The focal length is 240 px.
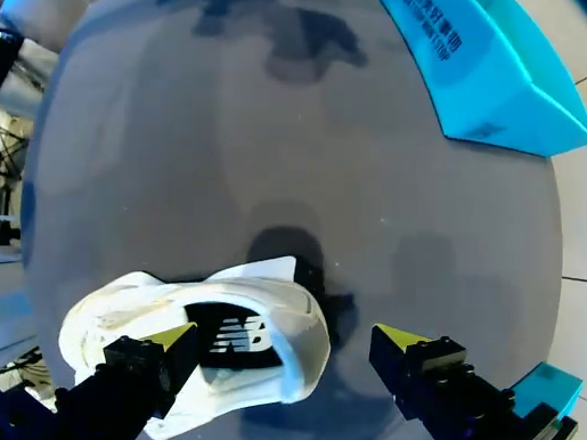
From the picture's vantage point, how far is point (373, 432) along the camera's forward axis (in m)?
0.20

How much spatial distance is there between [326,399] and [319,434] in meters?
0.06

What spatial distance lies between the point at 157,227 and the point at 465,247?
33.1 cm

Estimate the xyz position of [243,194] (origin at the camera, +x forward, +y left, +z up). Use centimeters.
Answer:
(21.6, 4.6, 2.4)

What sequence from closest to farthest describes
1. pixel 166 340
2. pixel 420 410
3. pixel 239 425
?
pixel 420 410
pixel 166 340
pixel 239 425

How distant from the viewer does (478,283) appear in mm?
219

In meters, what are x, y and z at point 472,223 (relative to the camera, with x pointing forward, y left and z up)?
(0.224, -0.210, 0.000)

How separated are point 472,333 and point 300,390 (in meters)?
0.26

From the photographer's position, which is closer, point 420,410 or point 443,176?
point 420,410

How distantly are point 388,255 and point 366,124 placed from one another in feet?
0.44

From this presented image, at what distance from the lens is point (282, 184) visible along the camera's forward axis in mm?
218

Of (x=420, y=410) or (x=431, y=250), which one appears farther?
(x=431, y=250)

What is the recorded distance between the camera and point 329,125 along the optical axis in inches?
8.88

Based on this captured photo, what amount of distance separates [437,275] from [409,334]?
0.17 m

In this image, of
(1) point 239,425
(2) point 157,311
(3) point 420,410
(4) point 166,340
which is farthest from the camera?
(1) point 239,425

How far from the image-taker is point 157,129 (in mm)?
219

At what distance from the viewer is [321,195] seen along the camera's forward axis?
0.22m

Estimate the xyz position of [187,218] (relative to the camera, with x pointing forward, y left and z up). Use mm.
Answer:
(212, 100, 3)

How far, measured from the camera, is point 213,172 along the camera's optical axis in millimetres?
217

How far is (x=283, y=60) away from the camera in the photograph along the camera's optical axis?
231mm

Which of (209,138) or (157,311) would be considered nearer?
(157,311)

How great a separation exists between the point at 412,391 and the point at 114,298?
0.21m

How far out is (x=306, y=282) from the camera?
212mm
